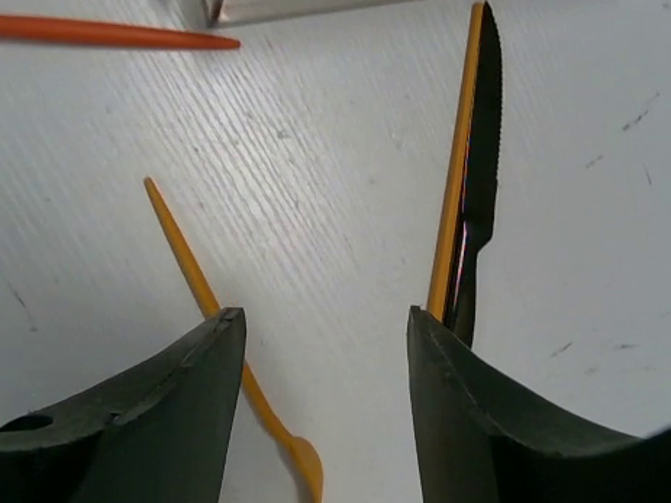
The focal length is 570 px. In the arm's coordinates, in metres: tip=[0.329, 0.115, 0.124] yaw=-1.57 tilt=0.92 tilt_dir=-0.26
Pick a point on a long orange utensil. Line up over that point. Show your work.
Long orange utensil: pixel (307, 460)
Where the gripper would land: (253, 291)
Error right in the picture ≈ 0.026 m
Error up in the picture ≈ -0.079 m
Picture right, in the arm's axes = (cos(yaw), sin(yaw)) = (cos(-1.57), sin(-1.57)) = (0.001, -1.000)
Picture up, in the arm's axes = (-sin(yaw), cos(yaw)) = (1.000, 0.001)
Move = error right × picture right + error up × picture up = 0.026 × (0.001, -1.000) + (-0.079) × (1.000, 0.001) = (-0.079, -0.026) m
Target = tip + move = (0.329, 0.115) + (-0.079, -0.026) = (0.250, 0.089) m
Length of the move = √((-0.079)² + (-0.026)²) = 0.083 m
Lined up before moving (within 0.02 m)? 0.083 ≥ 0.02, so no
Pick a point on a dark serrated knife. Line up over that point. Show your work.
Dark serrated knife: pixel (468, 215)
Where the gripper would land: (253, 291)
Error right in the picture ≈ 0.106 m
Error up in the picture ≈ 0.037 m
Picture right, in the arm's axes = (cos(yaw), sin(yaw)) = (cos(-1.57), sin(-1.57)) = (0.001, -1.000)
Picture up, in the arm's axes = (-sin(yaw), cos(yaw)) = (1.000, 0.001)
Move = error right × picture right + error up × picture up = 0.106 × (0.001, -1.000) + 0.037 × (1.000, 0.001) = (0.037, -0.106) m
Target = tip + move = (0.329, 0.115) + (0.037, -0.106) = (0.366, 0.009) m
Length of the move = √(0.037² + (-0.106)²) = 0.112 m
Lined up before moving (within 0.02 m)? 0.112 ≥ 0.02, so no
